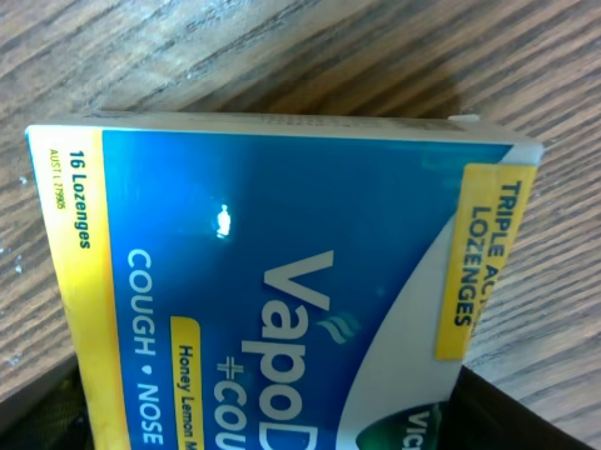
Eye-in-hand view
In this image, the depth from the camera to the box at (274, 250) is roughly 0.061 m.
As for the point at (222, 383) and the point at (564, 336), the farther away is the point at (564, 336).
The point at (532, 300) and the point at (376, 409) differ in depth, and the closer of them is the point at (376, 409).
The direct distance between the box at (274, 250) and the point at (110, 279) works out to 0.027 m.
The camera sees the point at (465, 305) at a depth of 0.066 m.
